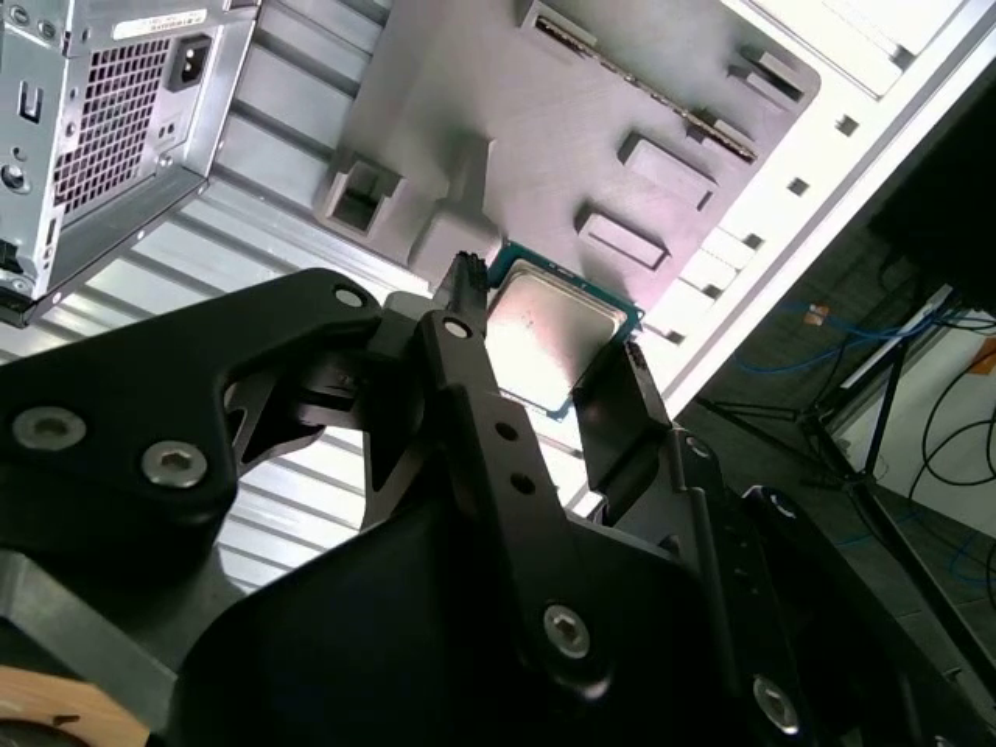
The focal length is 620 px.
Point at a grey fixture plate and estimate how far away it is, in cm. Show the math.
Position in the image: (458, 69)
Endpoints: (358, 95), (759, 168)
Size in pixels = √((759 - 358)² + (168 - 95)²) = 408 px
Physical size ≈ 22.9 cm
Depth = focal length × physical size / size in pixels = 620 × 22.9 / 408 = 34.8 cm
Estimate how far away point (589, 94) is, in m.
0.331
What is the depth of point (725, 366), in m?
1.437
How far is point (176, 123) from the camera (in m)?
0.315
